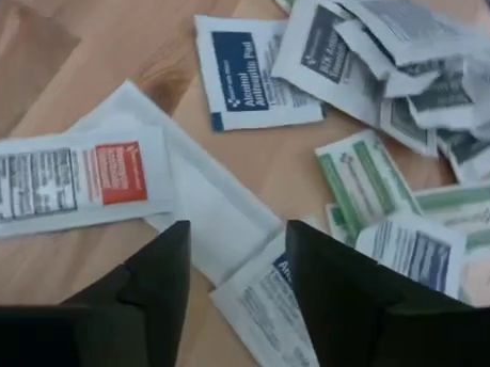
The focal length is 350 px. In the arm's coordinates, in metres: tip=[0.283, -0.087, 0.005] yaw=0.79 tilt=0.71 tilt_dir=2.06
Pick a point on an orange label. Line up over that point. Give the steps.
Orange label: at (117, 157)
Where the gripper would land: (227, 244)
Gap right in the image ≈ -0.039 m
Gap up in the image ≈ 0.028 m
Image right, in the arm's axes = (cos(yaw), sin(yaw)) = (cos(0.79), sin(0.79)) = (0.704, 0.710)
Image up, in the arm's axes = (-sin(yaw), cos(yaw)) = (-0.710, 0.704)
Move = gap right × image right + gap up × image up = -0.039 × (0.704, 0.710) + 0.028 × (-0.710, 0.704) = (-0.047, -0.008) m
New position = tip + move = (0.283, -0.087) + (-0.047, -0.008) = (0.236, -0.095) m
Length of the move = √((-0.047)² + (-0.008)²) = 0.048 m
Already lined up (within 0.02 m)? 0.048 ≥ 0.02, so no
